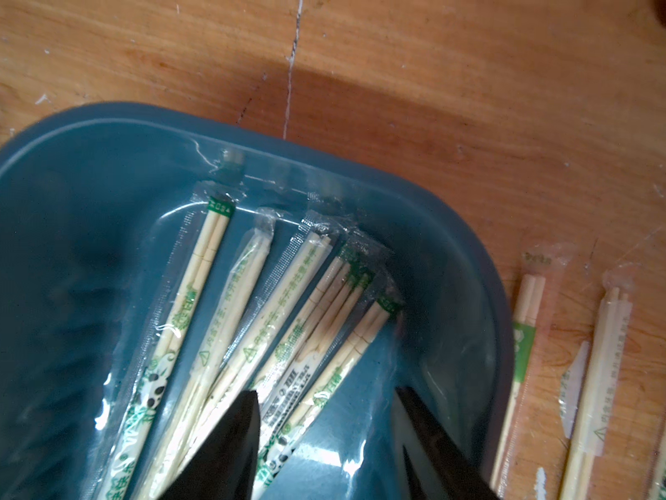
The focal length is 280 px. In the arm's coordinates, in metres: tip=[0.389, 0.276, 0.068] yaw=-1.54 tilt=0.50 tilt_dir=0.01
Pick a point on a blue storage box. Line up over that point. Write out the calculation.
Blue storage box: pixel (72, 211)
Spot straight below the gripper: (327, 358)
Error right in the picture ≈ -0.095 m
Error up in the picture ≈ 0.062 m
Picture right, in the arm's axes = (cos(yaw), sin(yaw)) = (cos(-1.54), sin(-1.54)) = (0.031, -1.000)
Picture up, in the arm's axes = (-sin(yaw), cos(yaw)) = (1.000, 0.031)
Move = error right × picture right + error up × picture up = -0.095 × (0.031, -1.000) + 0.062 × (1.000, 0.031) = (0.059, 0.097) m
New position = tip + move = (0.389, 0.276) + (0.059, 0.097) = (0.448, 0.373) m
Distance to move = √(0.059² + 0.097²) = 0.114 m
Lined up before the move (within 0.02 m)? 0.114 ≥ 0.02, so no
